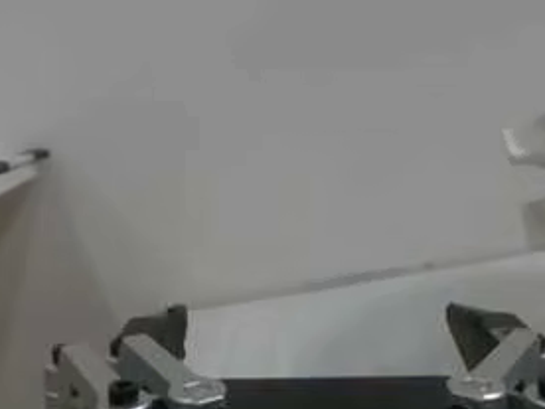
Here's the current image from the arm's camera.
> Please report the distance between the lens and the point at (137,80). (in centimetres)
About 72.0 cm from the camera.
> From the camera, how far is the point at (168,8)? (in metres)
0.695 m or so.
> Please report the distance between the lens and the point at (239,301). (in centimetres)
The point at (239,301) sits about 77.9 cm away.
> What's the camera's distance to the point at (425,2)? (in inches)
About 26.2 in from the camera.
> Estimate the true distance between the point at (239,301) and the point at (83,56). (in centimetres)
It comes to 33.3 cm.
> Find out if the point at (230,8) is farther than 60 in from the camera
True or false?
false
